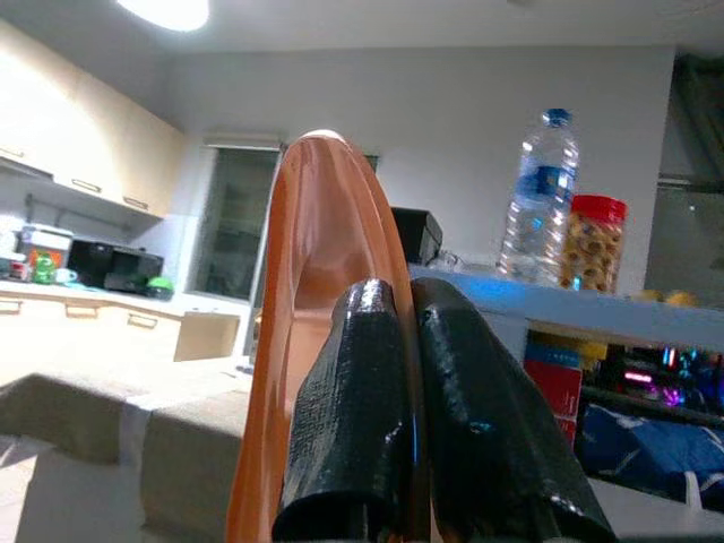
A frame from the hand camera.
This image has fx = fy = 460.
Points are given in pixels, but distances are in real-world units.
The point at 344,248 and the point at 518,270 sit about 382 millimetres from each other.
The point at 515,329 and the point at 551,255 sit about 109 millimetres from each other.
The point at 448,299 and the point at 19,438 sit about 761 millimetres from each other.
